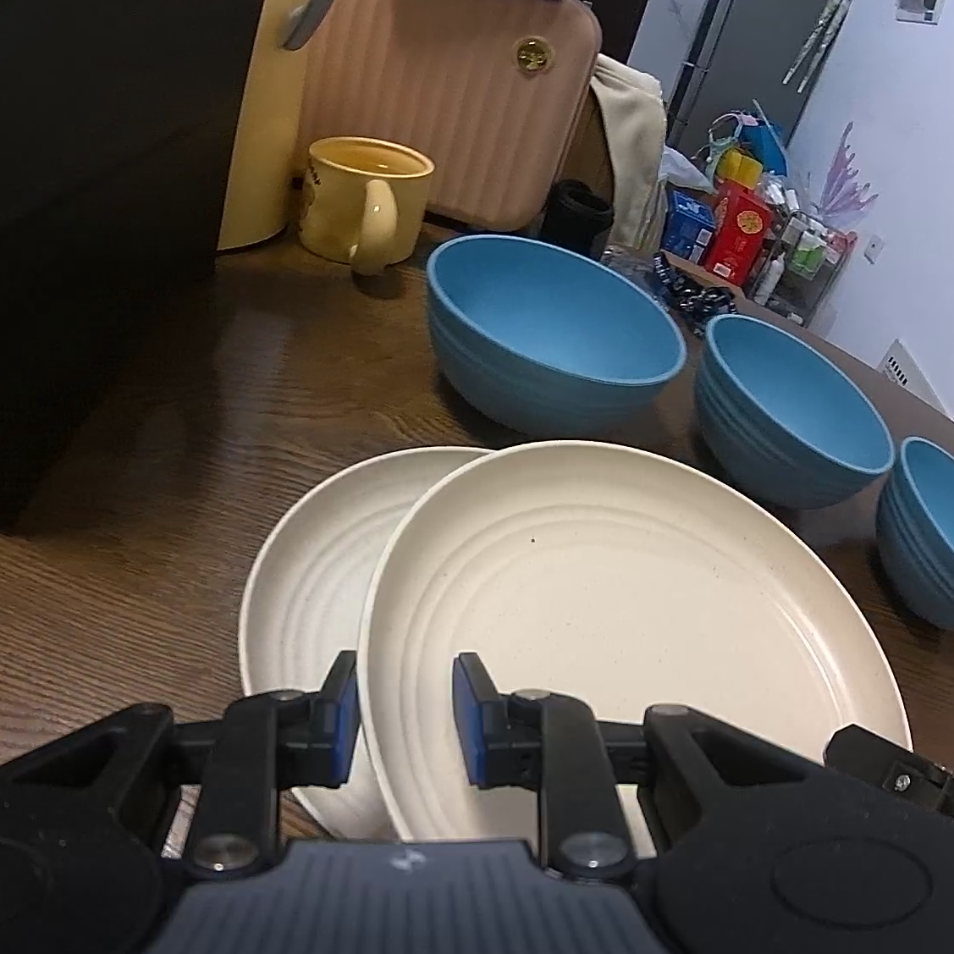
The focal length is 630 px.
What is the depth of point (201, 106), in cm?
27.8
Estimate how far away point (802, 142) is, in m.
2.102
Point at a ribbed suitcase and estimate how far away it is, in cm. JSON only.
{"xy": [440, 91], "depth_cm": 44.2}
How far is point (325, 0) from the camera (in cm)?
29.9
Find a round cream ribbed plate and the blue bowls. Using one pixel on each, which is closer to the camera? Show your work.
Round cream ribbed plate: at (626, 619), depth: about 19.8 cm
Blue bowls: at (549, 329), depth: about 39.2 cm
Depths: 19.8 < 39.2
Closer to the camera: round cream ribbed plate
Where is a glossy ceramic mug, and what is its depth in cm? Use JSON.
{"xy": [364, 195], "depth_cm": 40.6}
